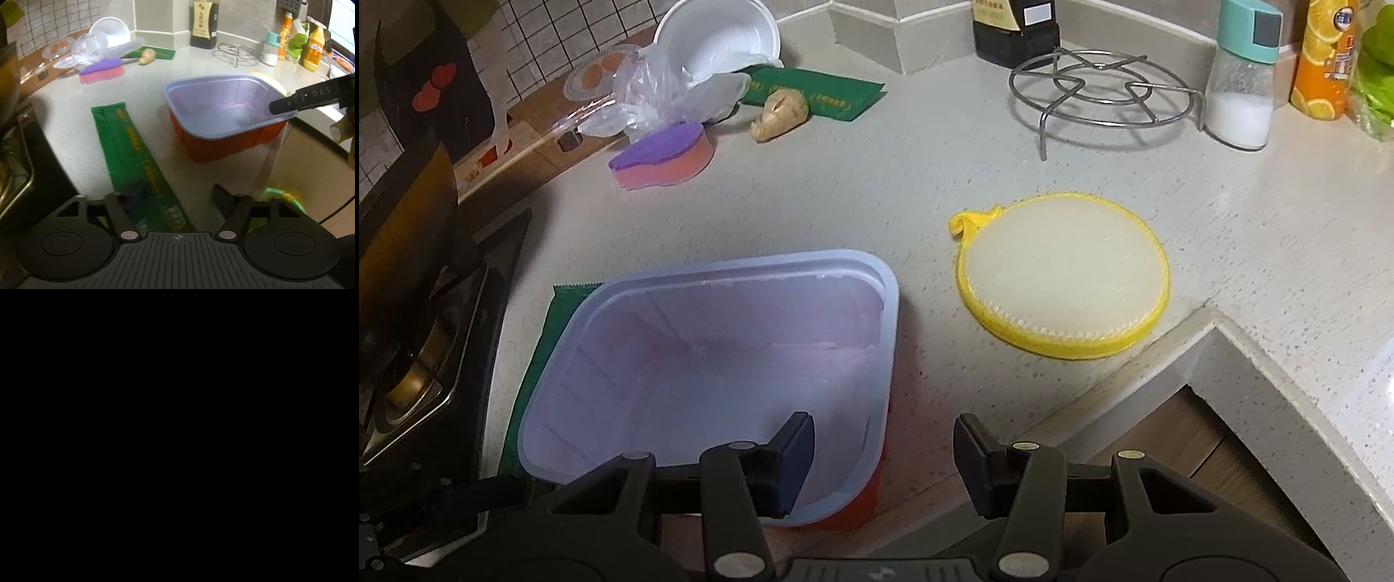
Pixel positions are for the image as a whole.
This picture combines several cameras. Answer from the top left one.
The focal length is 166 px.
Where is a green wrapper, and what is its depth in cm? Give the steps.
Pixel: (135, 155)
Endpoints: (112, 186), (156, 162)
Size in pixels = sqrt((156 - 112)**2 + (186 - 162)**2) = 50 px
Physical size ~ 5.5 cm
Distance = focal length * physical size / size in pixels = 166 * 5.5 / 50 = 18.3 cm
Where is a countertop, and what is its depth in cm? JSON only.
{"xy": [66, 115], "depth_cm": 24.9}
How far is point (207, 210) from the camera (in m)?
0.148
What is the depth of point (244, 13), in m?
0.407
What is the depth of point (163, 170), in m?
0.179
